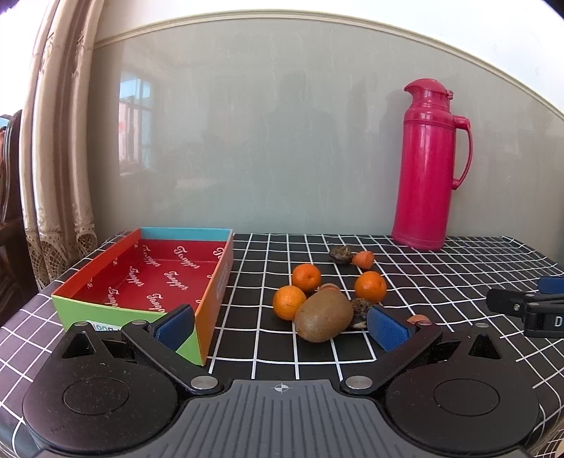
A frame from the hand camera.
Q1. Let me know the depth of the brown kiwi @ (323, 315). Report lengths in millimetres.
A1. Roughly 247 millimetres.

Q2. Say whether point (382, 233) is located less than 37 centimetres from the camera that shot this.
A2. No.

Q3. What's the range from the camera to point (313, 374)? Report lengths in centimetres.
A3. Roughly 21.8 centimetres.

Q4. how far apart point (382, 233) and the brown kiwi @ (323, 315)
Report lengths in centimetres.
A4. Roughly 46.6 centimetres.

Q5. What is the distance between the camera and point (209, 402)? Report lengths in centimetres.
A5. Roughly 5.2 centimetres.

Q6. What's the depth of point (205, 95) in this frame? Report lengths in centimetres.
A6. Roughly 52.8 centimetres.

